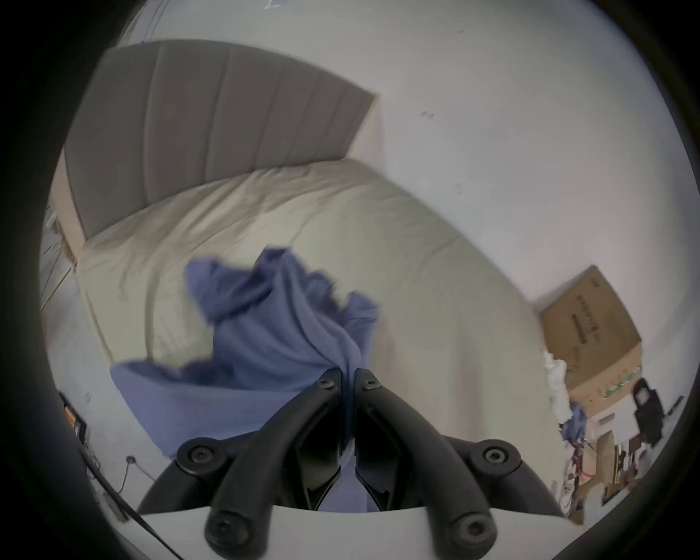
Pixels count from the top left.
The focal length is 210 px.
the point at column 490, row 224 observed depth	87.8 centimeters.
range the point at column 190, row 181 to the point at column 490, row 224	120.9 centimeters.
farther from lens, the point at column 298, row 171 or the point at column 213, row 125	The point at column 298, row 171.
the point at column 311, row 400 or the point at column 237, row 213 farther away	The point at column 237, row 213.
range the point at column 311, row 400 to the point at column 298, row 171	69.7 centimeters.
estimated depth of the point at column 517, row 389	41.5 centimeters.
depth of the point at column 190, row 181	35.0 centimeters.
